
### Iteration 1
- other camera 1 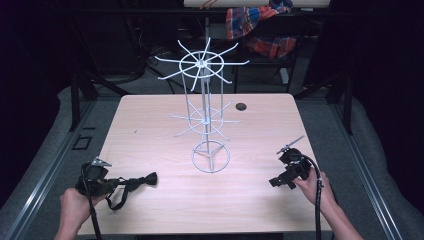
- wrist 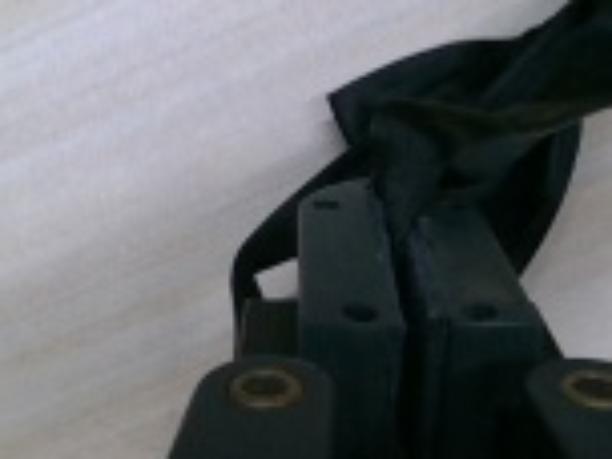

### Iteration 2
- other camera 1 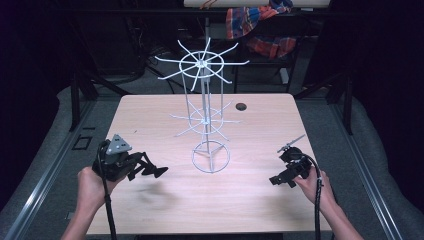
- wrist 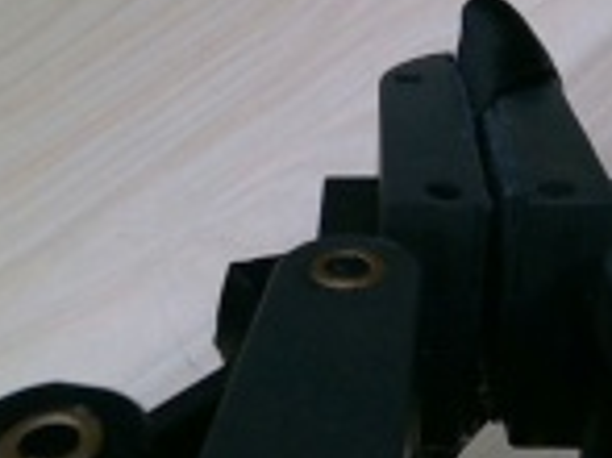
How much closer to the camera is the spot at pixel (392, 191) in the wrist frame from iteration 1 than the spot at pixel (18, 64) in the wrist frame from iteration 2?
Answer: 8 inches
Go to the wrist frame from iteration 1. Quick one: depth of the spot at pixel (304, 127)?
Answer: 7 inches
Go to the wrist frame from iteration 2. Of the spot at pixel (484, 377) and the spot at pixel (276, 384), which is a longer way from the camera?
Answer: The spot at pixel (484, 377)
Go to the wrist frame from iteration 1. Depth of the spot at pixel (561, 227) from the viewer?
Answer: 7 inches
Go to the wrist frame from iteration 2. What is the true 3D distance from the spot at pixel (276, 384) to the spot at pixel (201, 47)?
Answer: 11 inches
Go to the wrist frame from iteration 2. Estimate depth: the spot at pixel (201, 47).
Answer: 13 inches
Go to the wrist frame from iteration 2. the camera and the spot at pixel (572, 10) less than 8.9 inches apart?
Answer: No
